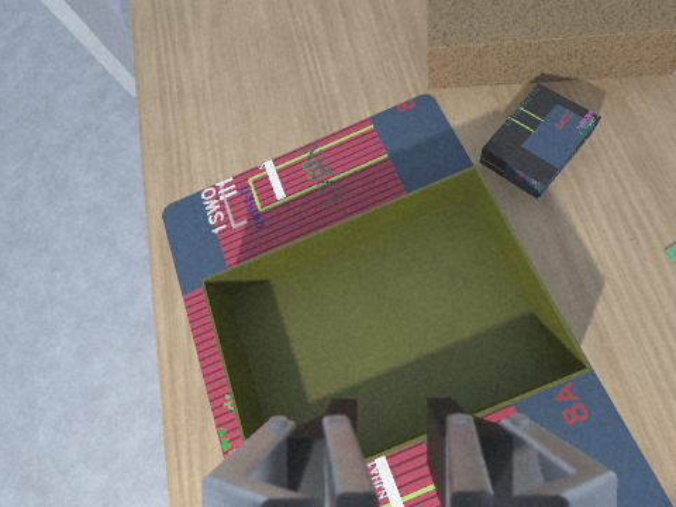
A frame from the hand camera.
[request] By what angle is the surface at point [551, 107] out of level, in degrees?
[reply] 0 deg.
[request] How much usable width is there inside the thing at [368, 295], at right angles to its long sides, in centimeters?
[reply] 18.5 cm.
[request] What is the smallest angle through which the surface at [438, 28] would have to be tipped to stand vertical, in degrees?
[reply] 90 deg.
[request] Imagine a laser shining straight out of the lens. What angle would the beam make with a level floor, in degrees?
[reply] 68 deg.
